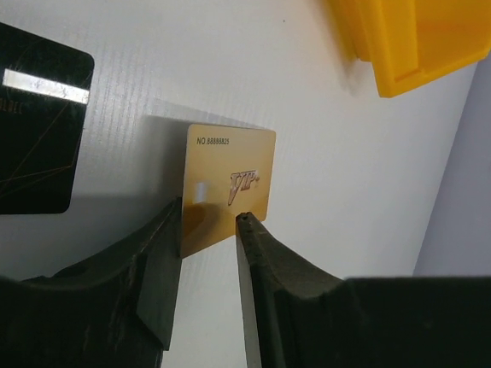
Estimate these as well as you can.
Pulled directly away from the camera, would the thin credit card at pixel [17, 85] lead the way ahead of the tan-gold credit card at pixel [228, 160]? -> no
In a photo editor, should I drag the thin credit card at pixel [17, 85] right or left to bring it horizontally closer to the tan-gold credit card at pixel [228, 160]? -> right
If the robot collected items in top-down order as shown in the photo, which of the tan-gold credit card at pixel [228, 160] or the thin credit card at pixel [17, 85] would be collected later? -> the tan-gold credit card
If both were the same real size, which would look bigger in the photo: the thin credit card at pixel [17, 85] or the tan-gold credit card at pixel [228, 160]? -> the thin credit card
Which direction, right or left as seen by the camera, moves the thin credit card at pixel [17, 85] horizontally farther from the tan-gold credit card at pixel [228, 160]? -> left
